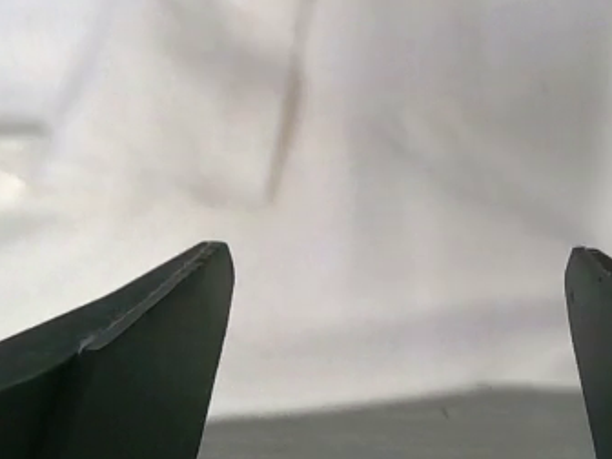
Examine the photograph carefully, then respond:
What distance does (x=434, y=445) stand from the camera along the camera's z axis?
0.249 m

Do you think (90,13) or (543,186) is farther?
(90,13)

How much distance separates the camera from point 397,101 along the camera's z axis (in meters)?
0.220

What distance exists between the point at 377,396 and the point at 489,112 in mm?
106

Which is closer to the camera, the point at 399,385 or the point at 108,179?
the point at 399,385

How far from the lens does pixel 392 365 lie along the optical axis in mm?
245

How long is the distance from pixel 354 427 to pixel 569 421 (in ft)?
0.249

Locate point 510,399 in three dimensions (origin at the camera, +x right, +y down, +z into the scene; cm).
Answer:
(6.8, 5.6, 23.2)

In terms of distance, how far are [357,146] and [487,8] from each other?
0.060 m

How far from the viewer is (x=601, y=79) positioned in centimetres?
19.3

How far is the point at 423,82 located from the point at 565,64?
0.142 ft

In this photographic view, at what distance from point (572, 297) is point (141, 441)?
8.7cm

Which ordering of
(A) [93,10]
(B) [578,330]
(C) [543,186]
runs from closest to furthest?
(B) [578,330] → (C) [543,186] → (A) [93,10]

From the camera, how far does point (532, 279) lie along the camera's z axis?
217 mm

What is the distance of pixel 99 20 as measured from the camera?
0.842ft

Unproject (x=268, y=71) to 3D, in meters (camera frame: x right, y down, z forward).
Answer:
(-0.012, -0.052, 0.235)

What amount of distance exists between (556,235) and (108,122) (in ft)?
0.531

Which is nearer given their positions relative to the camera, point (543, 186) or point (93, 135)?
point (543, 186)

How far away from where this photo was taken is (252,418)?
27.6cm

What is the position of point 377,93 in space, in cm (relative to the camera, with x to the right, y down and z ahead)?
(2.3, -4.3, 22.2)

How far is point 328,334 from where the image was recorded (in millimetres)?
252

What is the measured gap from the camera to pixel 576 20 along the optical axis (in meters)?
0.192

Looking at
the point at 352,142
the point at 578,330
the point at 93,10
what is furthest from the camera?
the point at 93,10
